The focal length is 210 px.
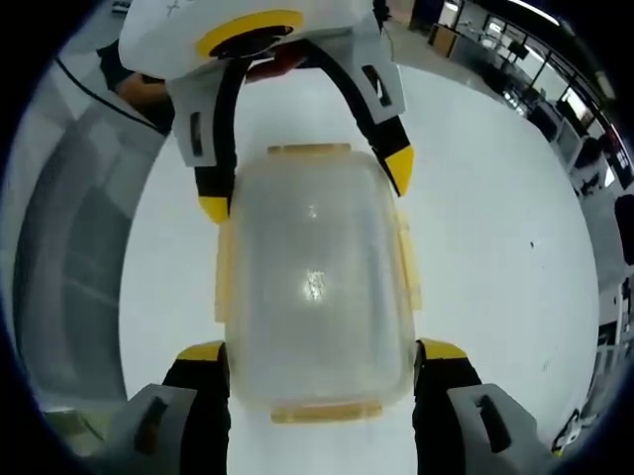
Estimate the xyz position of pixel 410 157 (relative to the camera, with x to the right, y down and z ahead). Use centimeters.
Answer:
(5.9, -5.5, 11.9)

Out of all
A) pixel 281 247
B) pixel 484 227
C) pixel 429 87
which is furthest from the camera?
pixel 429 87

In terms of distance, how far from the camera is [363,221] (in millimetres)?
160

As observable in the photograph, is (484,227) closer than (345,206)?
No

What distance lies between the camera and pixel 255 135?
0.245 metres

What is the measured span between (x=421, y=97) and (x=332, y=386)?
1.546ft

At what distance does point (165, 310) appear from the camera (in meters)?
0.167

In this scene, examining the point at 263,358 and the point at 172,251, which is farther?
the point at 172,251

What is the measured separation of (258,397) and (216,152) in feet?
0.542

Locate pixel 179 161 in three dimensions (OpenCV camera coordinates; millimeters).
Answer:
(-197, -115, 232)

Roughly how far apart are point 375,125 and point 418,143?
0.198 m

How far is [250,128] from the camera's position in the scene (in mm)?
251

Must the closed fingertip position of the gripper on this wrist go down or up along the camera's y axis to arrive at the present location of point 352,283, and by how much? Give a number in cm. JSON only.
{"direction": "up", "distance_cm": 2.7}

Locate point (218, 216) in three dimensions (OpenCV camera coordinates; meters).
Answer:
(-0.072, -0.019, 0.137)

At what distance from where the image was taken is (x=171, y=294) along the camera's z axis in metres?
0.173

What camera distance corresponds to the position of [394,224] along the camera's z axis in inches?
6.41

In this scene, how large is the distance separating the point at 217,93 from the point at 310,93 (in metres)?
0.273

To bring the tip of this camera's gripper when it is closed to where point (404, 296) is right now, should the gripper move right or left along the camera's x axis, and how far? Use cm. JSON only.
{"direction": "right", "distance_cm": 5.2}

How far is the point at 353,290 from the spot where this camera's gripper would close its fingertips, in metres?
0.030

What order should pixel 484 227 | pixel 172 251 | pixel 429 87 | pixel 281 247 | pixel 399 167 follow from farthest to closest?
1. pixel 429 87
2. pixel 484 227
3. pixel 172 251
4. pixel 281 247
5. pixel 399 167

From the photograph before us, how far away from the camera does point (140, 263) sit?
18.2cm

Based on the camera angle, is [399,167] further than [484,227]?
No

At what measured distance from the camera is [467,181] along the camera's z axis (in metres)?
0.233

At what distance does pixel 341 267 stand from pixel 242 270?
0.073 metres

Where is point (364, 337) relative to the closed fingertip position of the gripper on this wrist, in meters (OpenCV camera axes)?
(0.019, 0.010, 0.004)

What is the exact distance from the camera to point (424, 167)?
0.770 ft

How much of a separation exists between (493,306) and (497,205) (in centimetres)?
15.1
